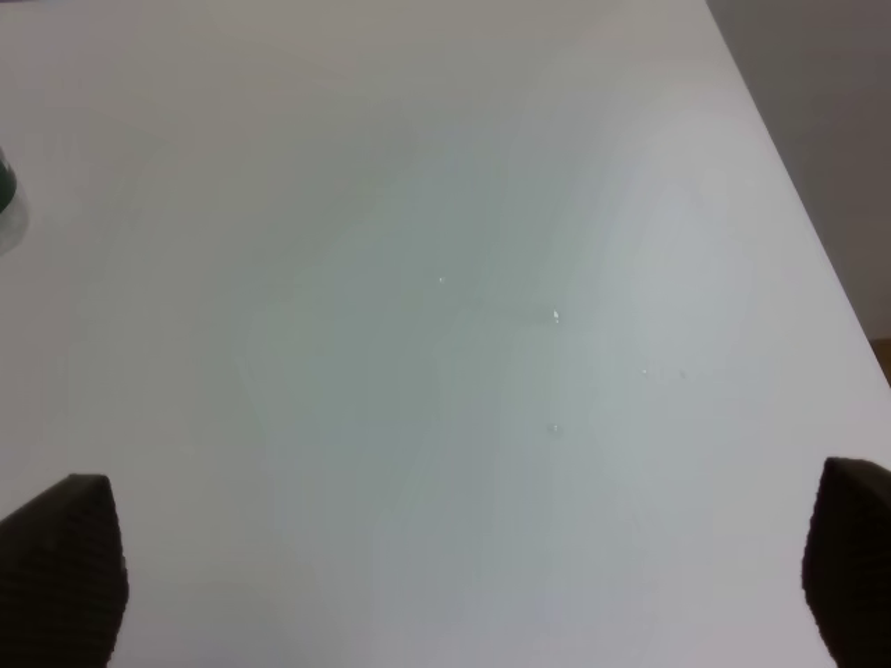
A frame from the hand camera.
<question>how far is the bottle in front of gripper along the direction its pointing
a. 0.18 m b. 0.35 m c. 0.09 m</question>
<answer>b. 0.35 m</answer>
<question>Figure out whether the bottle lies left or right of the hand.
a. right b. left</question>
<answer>b. left</answer>
